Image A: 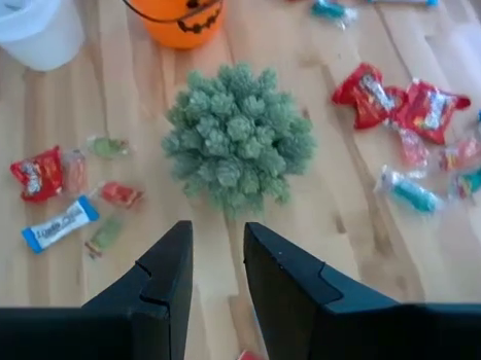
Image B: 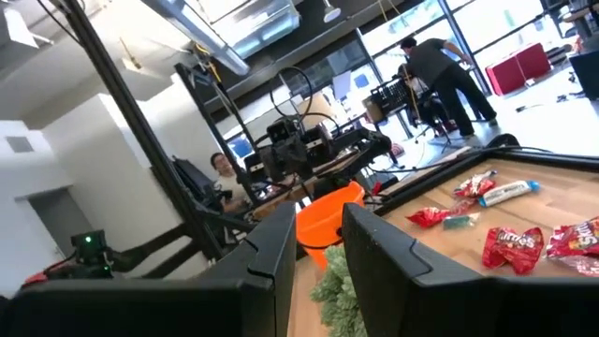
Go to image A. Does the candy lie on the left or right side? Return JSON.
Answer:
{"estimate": "left"}
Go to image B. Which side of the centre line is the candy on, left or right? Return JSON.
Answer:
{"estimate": "right"}
